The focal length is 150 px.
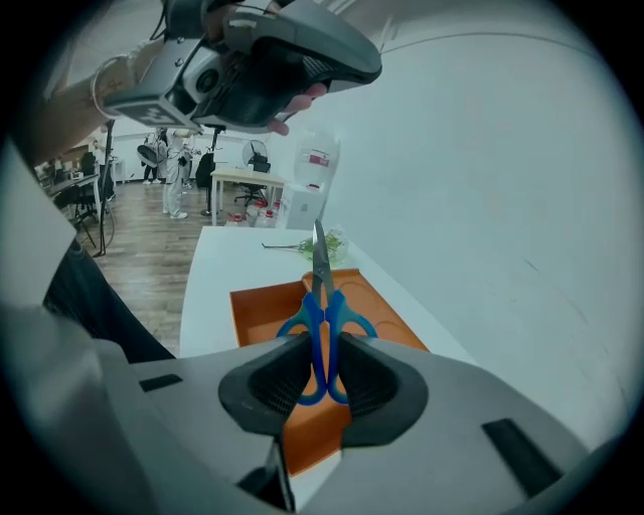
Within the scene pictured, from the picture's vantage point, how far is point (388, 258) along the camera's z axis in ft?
2.508

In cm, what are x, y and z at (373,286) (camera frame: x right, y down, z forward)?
(15.5, 9.0, 45.9)

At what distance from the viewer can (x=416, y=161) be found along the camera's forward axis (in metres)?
0.593

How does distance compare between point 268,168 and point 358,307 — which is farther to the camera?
point 268,168

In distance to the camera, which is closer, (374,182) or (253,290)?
(253,290)

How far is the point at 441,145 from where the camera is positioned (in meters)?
0.479

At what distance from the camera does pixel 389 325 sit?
0.246 m

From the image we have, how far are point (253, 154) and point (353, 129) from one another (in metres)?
3.422

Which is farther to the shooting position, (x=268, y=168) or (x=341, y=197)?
(x=268, y=168)

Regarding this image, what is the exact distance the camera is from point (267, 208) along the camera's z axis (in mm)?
1575

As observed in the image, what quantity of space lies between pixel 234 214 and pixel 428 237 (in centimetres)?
134.8

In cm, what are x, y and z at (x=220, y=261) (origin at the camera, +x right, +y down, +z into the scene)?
(-26.1, 0.9, 34.1)

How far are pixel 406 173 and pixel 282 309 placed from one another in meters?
0.802

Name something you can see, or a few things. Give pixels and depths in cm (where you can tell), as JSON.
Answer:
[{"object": "orange container", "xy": [260, 309], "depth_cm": 25.5}, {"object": "green plant sprig", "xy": [325, 243]}]

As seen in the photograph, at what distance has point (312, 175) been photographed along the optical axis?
1109 mm

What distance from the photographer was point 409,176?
638 millimetres

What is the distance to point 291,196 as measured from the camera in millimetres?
1103

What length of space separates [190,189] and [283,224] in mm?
3139
